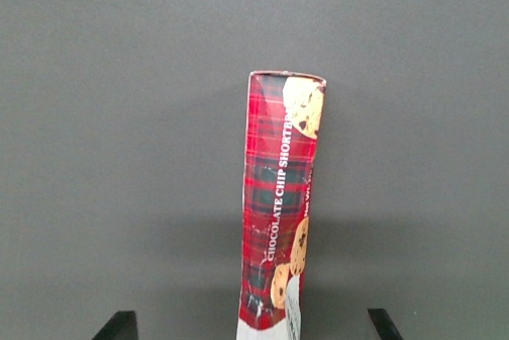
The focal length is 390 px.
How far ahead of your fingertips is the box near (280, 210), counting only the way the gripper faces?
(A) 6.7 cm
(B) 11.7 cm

(A)

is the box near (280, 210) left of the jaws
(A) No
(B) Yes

(A)

